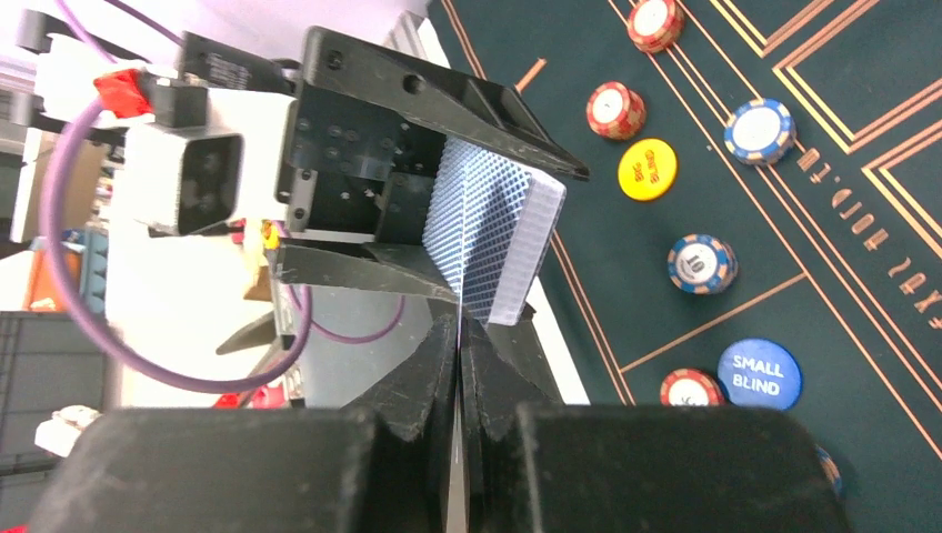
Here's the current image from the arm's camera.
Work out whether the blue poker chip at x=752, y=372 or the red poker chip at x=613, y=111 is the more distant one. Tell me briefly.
The red poker chip is further.

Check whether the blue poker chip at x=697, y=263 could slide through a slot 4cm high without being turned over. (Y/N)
Y.

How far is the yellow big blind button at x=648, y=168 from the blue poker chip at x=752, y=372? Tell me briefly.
Somewhere around 16.9cm.

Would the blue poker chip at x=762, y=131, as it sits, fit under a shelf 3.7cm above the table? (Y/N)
Y.

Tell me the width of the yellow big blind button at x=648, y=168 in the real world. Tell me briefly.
4.7cm or so.

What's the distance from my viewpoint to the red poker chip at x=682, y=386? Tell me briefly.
Its depth is about 33.3cm.

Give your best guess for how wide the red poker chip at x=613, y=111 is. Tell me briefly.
Probably around 4.9cm.

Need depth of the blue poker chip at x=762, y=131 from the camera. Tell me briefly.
The blue poker chip at x=762, y=131 sits about 31.1cm away.

